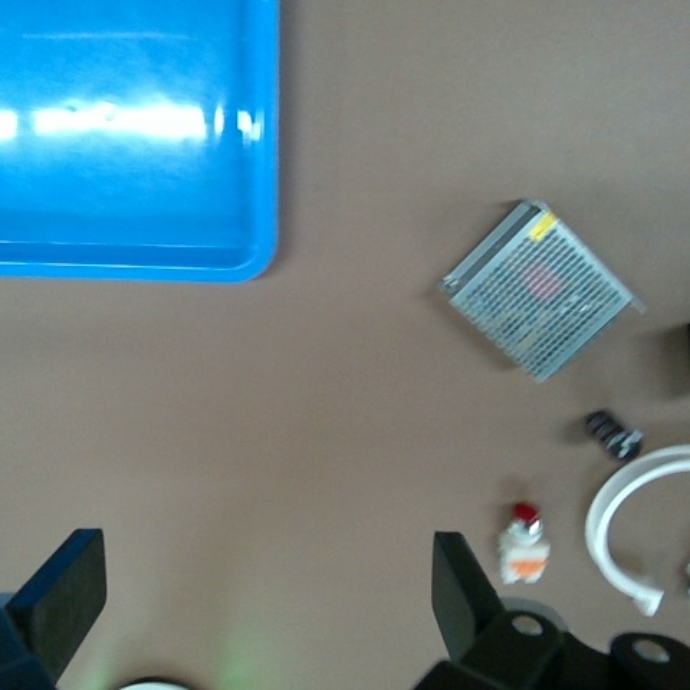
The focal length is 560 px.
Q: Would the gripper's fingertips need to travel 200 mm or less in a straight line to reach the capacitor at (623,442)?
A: No.
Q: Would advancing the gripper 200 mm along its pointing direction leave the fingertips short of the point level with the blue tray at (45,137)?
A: Yes.
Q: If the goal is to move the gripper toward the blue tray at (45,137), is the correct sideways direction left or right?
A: Left.
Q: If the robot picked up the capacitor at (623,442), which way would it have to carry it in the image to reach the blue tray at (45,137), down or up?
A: Up.
